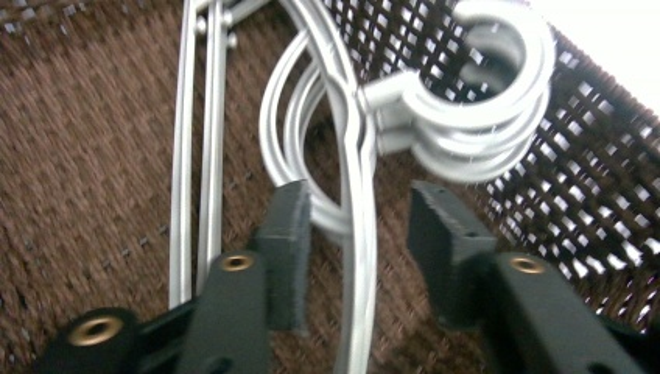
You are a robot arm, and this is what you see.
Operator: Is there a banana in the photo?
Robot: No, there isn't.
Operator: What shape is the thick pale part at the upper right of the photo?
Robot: It is a round, coiled ring shape.
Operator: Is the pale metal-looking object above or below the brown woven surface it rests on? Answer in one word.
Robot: Above
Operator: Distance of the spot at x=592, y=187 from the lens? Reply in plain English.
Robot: Maybe 17.1 centimetres.
